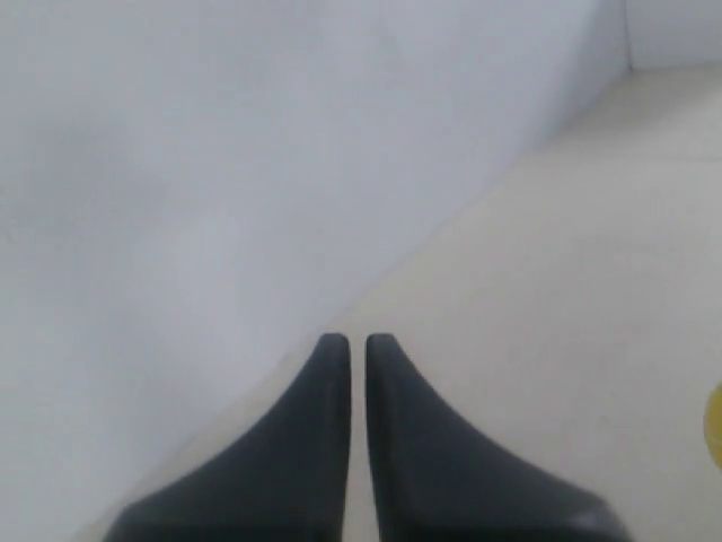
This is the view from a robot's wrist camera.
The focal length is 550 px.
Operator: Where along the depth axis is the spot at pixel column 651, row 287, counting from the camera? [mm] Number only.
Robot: 609
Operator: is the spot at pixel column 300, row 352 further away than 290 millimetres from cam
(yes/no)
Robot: yes
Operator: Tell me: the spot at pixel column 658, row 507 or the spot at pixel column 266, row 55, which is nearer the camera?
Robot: spot at pixel column 658, row 507
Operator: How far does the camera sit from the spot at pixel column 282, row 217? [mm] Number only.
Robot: 620
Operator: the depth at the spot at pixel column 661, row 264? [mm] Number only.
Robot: 638
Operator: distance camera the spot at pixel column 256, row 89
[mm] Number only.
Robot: 564
